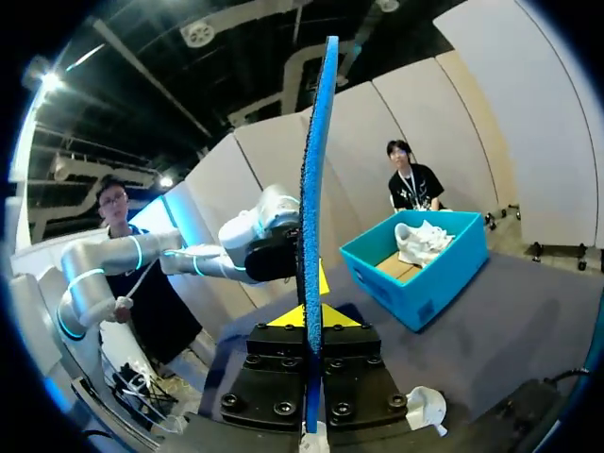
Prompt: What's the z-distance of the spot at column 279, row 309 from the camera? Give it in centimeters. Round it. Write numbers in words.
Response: Seventy-eight centimetres

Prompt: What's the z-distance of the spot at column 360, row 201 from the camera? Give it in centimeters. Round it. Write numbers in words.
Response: One hundred ninety centimetres

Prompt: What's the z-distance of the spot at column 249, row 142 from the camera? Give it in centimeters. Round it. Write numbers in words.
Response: One hundred forty-eight centimetres

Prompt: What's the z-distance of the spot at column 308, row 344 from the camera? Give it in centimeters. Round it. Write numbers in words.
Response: Eight centimetres

